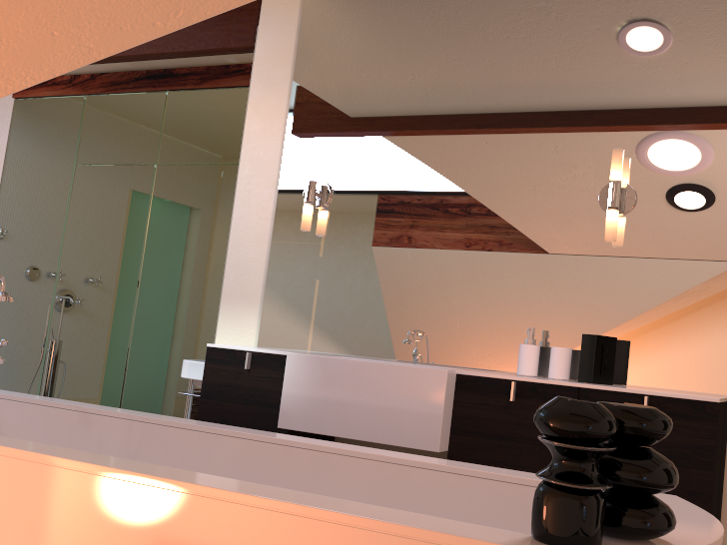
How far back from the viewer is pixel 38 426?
258 centimetres

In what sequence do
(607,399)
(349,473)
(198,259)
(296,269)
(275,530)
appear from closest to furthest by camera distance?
(275,530) → (349,473) → (607,399) → (296,269) → (198,259)

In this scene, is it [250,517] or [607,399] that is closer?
[250,517]

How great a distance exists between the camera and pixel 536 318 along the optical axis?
3.22 meters

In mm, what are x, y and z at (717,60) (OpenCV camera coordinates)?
(1239, -743, 3076)

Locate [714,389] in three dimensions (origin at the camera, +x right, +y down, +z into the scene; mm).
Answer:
(1165, 389, 2918)

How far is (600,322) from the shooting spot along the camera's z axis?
3.11m

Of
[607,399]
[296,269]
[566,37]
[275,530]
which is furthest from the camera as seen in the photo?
[296,269]

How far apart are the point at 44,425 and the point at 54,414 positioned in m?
0.05

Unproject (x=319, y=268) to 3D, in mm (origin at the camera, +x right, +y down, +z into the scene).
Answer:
(-184, -19, 3667)

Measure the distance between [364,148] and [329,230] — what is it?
369 millimetres

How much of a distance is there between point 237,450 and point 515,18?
2.09m

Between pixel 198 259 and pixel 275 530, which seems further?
pixel 198 259

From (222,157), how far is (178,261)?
0.68m

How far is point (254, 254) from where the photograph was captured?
384 cm

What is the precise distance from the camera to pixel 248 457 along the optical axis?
2242 mm

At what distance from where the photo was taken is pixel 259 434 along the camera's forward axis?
88.3 inches

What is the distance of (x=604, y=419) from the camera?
124 centimetres

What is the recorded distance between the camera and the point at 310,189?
3649 millimetres

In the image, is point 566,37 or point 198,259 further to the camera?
point 198,259

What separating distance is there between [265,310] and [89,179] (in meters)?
2.56

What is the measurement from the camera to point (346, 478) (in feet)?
6.92

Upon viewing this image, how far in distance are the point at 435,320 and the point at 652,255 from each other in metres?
0.84
